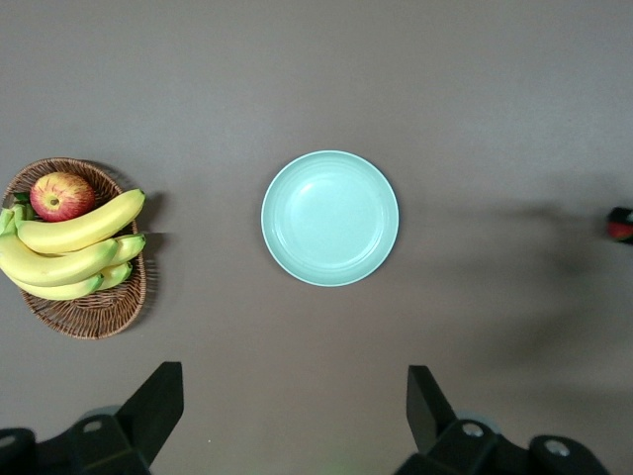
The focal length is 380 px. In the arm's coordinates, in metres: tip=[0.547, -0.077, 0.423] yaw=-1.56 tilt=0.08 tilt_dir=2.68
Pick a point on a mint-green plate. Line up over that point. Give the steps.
Mint-green plate: pixel (330, 205)
Going straight down, the gripper lands at: (322, 239)
Gap right in the picture ≈ 0.014 m
Gap up in the picture ≈ 0.052 m
Picture right, in the arm's axes = (cos(yaw), sin(yaw)) = (cos(-1.56), sin(-1.56)) = (0.011, -1.000)
Picture up, in the arm's axes = (-sin(yaw), cos(yaw)) = (1.000, 0.011)
Move = gap right · picture right + gap up · picture up = 0.014 · (0.011, -1.000) + 0.052 · (1.000, 0.011) = (0.052, -0.013) m
Target = tip + move = (0.547, -0.077) + (0.052, -0.013) = (0.599, -0.090) m
Length of the move = √(0.052² + (-0.013)²) = 0.054 m
Lined up to begin with (within 0.02 m)? 0.054 ≥ 0.02, so no
